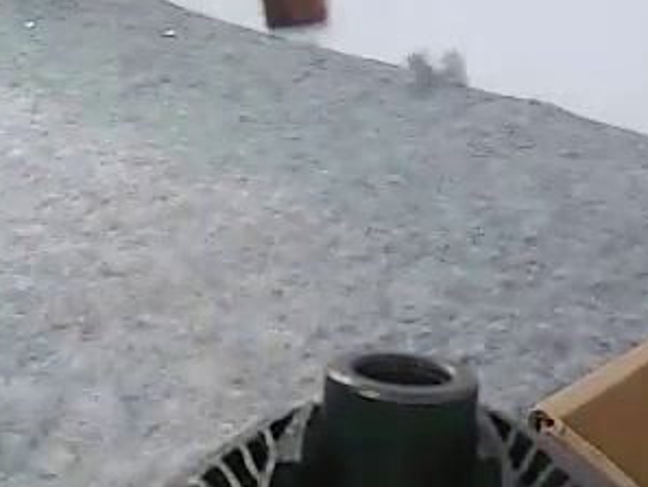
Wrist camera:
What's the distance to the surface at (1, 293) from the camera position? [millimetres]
335 millimetres
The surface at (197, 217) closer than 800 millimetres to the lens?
yes
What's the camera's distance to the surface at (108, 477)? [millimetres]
252 millimetres
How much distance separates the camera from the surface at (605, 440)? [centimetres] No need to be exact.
21 centimetres
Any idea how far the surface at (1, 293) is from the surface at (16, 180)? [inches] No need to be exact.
4 inches
